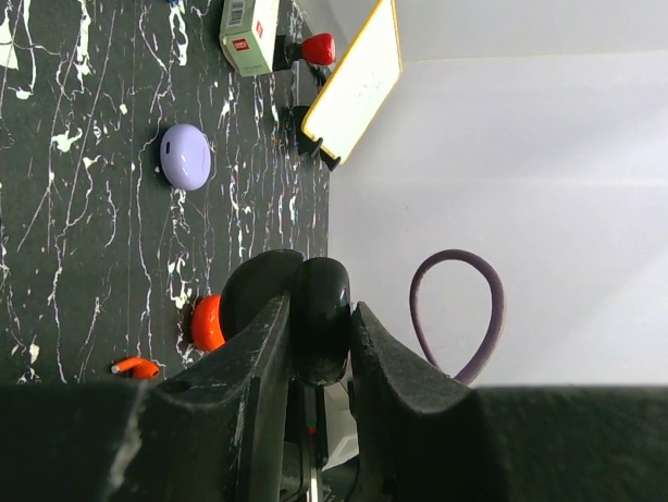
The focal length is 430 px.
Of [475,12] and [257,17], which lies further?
[475,12]

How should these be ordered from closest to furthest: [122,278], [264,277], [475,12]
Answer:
[264,277] → [122,278] → [475,12]

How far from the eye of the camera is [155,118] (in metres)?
0.30

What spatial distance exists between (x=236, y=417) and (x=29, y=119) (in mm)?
214

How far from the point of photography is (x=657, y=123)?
77.3 cm

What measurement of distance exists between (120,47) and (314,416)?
0.817ft

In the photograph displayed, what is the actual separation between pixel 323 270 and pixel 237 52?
1.074ft

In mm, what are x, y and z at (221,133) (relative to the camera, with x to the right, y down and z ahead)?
(-106, -111, 400)

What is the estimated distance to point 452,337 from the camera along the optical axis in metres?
0.84

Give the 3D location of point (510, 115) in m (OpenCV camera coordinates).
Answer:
(0.343, -0.262, 0.829)

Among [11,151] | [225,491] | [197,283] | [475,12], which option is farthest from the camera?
[475,12]

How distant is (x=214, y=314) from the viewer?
355 mm

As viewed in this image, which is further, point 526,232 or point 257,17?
point 526,232

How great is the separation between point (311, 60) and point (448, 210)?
446 millimetres

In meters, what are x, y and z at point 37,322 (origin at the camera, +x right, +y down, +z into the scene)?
(-0.149, 0.036, 0.209)

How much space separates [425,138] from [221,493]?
86.5 cm

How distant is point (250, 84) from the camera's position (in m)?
0.46

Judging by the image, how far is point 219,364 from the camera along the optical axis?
86 mm

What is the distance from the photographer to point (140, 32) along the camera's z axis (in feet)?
0.92

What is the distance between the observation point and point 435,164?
0.86 metres

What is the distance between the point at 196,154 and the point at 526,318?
0.71m

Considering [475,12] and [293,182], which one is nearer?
[293,182]

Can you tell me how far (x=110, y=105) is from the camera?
25.5 centimetres
